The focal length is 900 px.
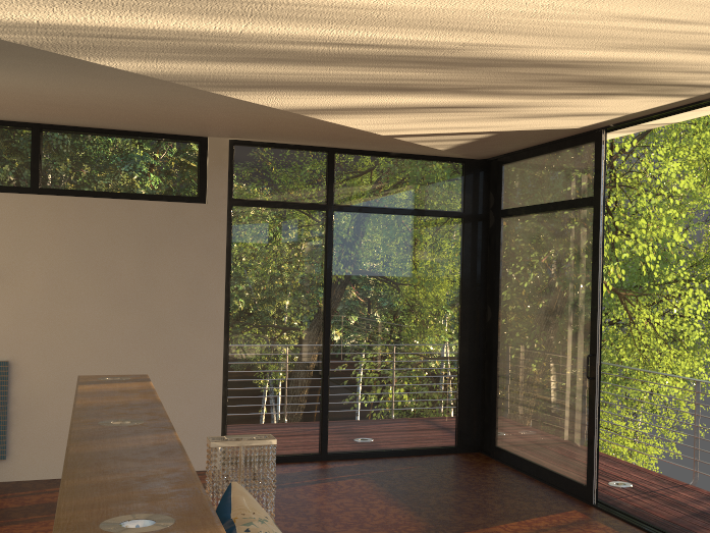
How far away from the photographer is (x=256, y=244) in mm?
7096

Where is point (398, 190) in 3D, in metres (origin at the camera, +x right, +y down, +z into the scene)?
(0.36, -0.63, 7.40)

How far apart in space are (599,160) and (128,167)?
3394 mm

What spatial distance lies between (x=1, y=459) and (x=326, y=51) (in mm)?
4981

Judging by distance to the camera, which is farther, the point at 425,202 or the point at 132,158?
the point at 425,202

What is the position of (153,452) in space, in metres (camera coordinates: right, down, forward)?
(-0.55, 0.51, 2.57)

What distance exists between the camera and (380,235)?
736 centimetres

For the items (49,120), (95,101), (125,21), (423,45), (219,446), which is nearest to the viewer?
(125,21)

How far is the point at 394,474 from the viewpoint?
265 inches

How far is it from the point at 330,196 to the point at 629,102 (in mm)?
3186

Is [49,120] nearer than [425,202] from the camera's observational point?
Yes

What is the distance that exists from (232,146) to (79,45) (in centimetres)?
486

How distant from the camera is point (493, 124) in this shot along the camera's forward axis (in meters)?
4.91

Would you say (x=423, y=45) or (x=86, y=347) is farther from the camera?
(x=86, y=347)

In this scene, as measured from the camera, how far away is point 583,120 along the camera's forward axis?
520 centimetres

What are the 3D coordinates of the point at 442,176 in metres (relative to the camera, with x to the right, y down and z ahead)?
(0.73, -0.75, 7.50)

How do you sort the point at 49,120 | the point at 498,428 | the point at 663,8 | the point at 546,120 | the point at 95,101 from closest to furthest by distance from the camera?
the point at 663,8 → the point at 95,101 → the point at 546,120 → the point at 49,120 → the point at 498,428

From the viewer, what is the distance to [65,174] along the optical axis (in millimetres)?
6727

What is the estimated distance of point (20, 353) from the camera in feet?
21.5

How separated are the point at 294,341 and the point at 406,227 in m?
1.30

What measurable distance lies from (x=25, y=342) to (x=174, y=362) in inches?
39.0

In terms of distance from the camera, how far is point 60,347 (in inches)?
261

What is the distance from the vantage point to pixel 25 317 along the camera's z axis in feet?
21.6
